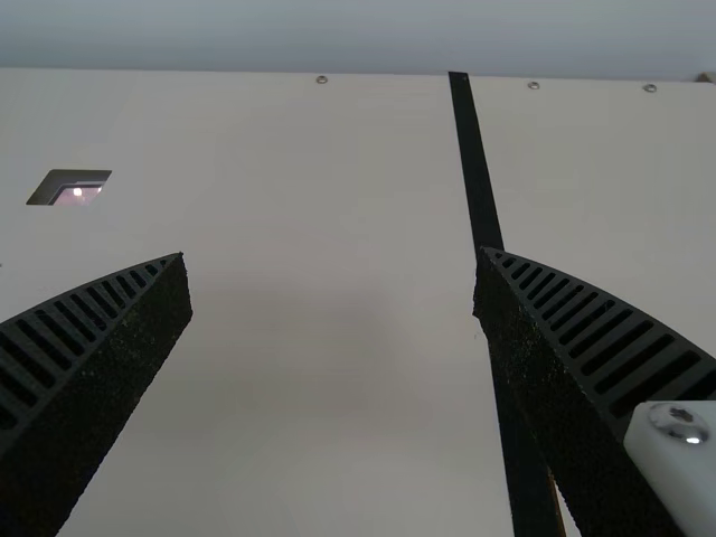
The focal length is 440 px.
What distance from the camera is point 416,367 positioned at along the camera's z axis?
29.6 cm

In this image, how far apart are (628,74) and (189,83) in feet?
1.85

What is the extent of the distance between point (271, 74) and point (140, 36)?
18.8 centimetres

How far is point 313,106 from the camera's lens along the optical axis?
49.6cm

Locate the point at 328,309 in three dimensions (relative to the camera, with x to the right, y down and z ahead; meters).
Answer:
(-0.023, 0.030, 0.325)

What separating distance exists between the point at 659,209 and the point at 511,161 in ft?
0.45

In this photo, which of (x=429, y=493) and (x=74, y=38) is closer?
(x=429, y=493)

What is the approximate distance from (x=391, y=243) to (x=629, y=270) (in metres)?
0.19

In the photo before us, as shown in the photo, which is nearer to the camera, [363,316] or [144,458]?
[144,458]

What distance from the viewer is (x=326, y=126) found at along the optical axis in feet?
1.55

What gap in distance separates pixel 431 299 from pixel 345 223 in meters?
0.10

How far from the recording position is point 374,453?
0.26 m

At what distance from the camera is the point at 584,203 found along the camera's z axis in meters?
0.40

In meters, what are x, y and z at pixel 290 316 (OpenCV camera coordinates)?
(-0.050, 0.035, 0.322)

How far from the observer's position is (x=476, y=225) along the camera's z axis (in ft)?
1.25

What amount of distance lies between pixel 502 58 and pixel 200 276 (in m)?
0.48

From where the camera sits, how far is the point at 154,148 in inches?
17.74

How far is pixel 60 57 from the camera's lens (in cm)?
59.0

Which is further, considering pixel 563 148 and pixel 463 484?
pixel 563 148

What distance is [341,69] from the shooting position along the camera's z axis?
58.8 cm

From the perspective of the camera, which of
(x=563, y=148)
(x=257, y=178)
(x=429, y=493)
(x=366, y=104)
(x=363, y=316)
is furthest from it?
(x=366, y=104)

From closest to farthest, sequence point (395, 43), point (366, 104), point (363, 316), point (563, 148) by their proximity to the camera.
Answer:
point (363, 316) → point (563, 148) → point (366, 104) → point (395, 43)

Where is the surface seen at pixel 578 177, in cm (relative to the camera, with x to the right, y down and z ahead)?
(21.1, -8.7, 42.0)
